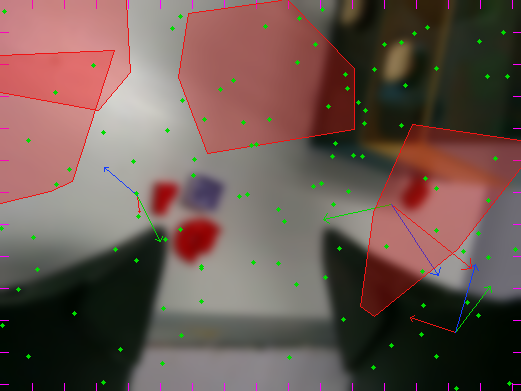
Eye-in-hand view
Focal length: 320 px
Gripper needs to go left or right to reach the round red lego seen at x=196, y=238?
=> left
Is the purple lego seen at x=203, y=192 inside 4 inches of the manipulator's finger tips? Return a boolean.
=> False
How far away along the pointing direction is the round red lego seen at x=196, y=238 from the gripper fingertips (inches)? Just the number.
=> 4.0
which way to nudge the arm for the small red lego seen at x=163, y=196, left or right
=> left
